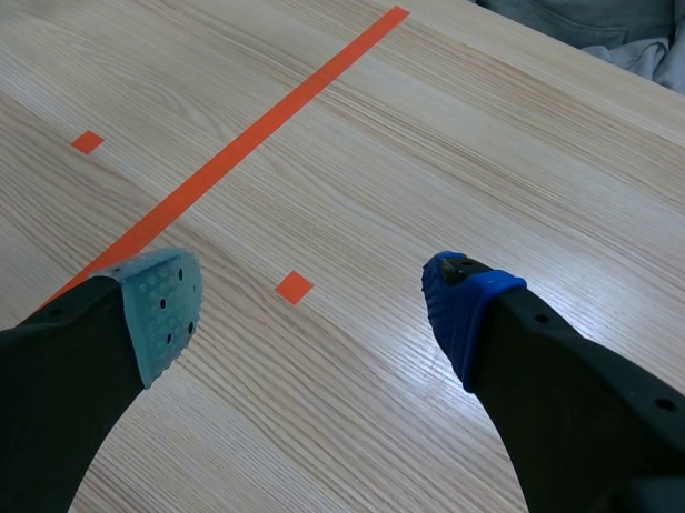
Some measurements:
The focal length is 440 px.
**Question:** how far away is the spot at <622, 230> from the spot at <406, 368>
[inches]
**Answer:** Approximately 8 in.

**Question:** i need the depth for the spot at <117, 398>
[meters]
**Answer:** Approximately 0.10 m.

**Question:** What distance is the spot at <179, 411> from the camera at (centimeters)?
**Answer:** Approximately 26 cm.

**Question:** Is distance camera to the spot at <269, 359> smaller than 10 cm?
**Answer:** Nope.

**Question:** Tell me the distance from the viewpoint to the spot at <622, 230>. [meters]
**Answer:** Approximately 0.34 m.

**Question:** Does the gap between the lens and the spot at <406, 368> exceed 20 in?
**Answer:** Nope.

